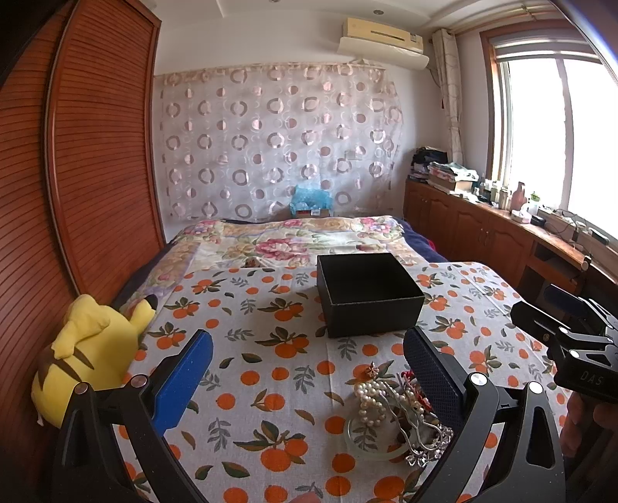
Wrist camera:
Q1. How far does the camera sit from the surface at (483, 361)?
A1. Roughly 236 mm.

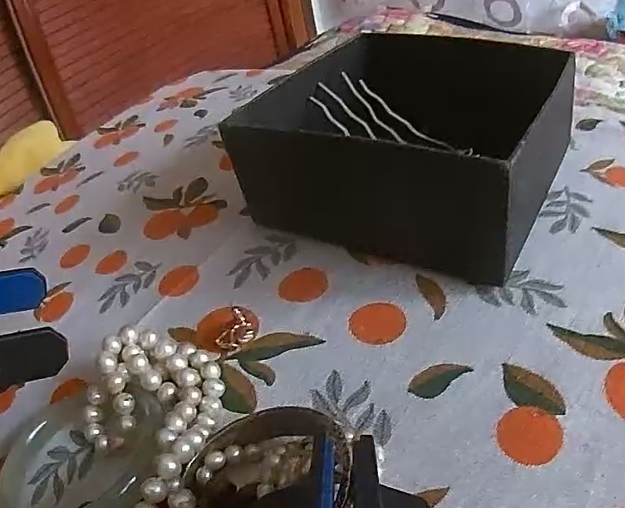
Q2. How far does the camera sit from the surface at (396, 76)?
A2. Roughly 286 mm.

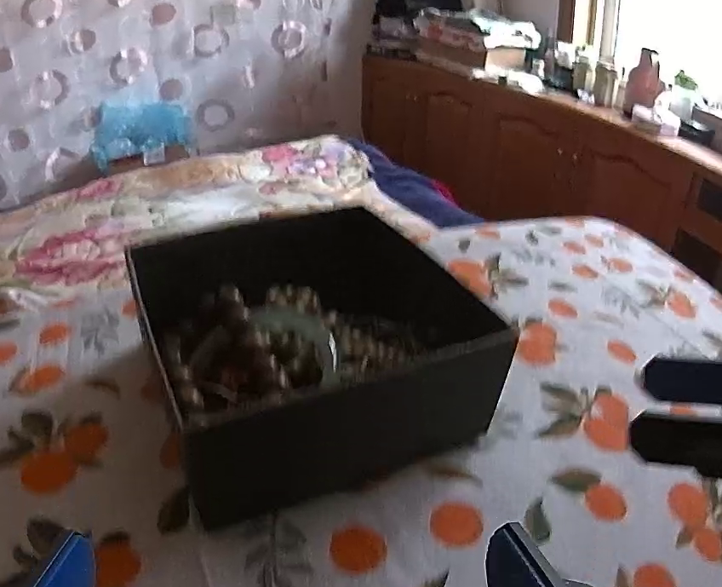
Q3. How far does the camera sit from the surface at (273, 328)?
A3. Roughly 226 mm.

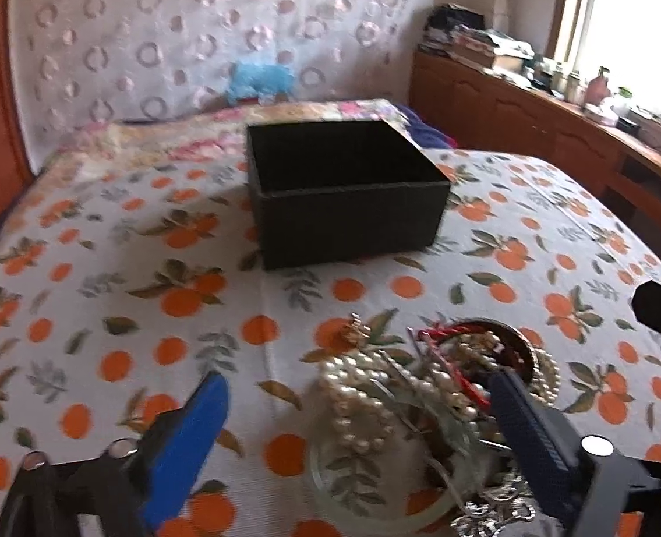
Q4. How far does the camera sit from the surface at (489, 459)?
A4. Roughly 130 mm.

